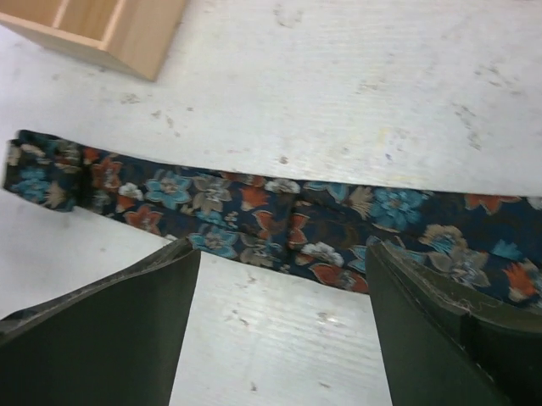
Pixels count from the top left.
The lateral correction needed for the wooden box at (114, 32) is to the left.
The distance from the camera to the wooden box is 26.3 centimetres.
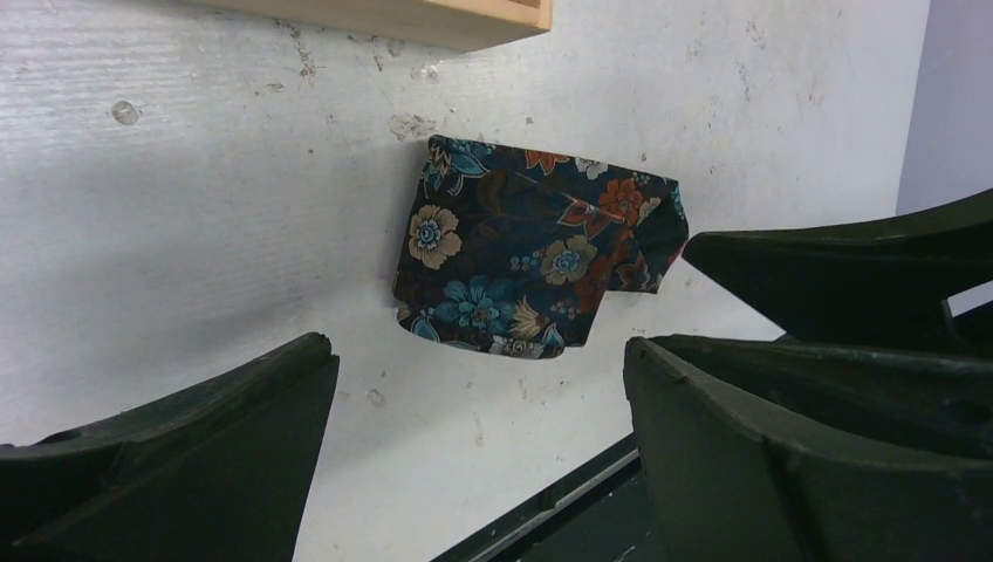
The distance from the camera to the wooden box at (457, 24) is 18.0 centimetres.
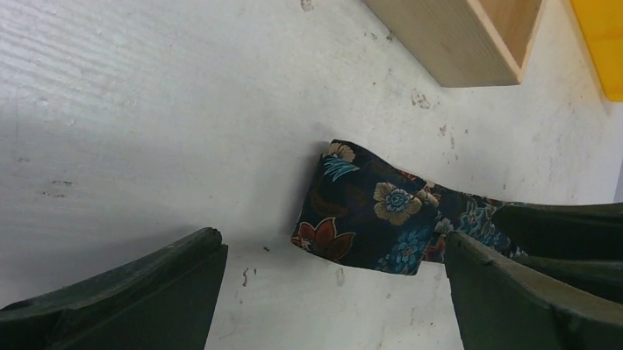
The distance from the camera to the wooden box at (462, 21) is 18.8 centimetres.
